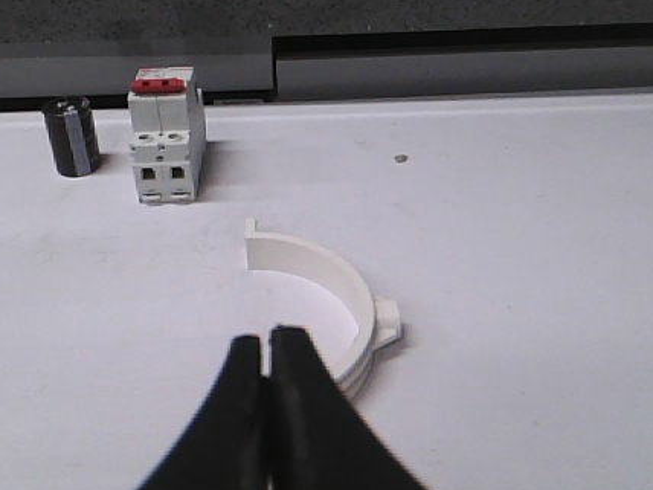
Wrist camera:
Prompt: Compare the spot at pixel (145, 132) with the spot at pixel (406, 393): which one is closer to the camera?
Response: spot at pixel (406, 393)

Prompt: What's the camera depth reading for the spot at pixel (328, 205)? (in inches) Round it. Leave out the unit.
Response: 18

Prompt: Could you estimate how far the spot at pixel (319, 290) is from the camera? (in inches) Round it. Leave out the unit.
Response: 15

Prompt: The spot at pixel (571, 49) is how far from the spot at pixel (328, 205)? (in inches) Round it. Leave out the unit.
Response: 9

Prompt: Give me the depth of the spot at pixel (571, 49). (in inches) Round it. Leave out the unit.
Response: 22

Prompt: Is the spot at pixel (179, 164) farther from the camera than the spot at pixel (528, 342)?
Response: Yep.

